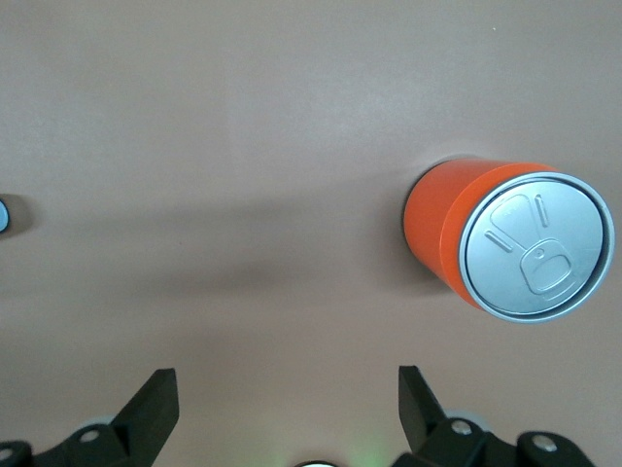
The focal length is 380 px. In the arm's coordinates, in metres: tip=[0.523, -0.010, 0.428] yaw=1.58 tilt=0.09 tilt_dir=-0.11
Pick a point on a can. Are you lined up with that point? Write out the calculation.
Can: at (505, 243)
Going straight down, the gripper lands at: (306, 215)
Offset right in the picture ~ 0.211 m
Offset up in the picture ~ 0.000 m
Picture right, in the arm's axes = (cos(yaw), sin(yaw)) = (cos(1.58), sin(1.58)) = (-0.009, 1.000)
Picture up, in the arm's axes = (-sin(yaw), cos(yaw)) = (-1.000, -0.009)
Move = offset right * picture right + offset up * picture up = 0.211 * (-0.009, 1.000) + 0.000 * (-1.000, -0.009) = (-0.002, 0.211) m
Goal = tip + move = (0.523, -0.010) + (-0.002, 0.211) = (0.521, 0.201) m
Length of the move = sqrt((-0.002)**2 + 0.211**2) = 0.211 m
Lined up (within 0.02 m)? 0.211 >= 0.02, so no
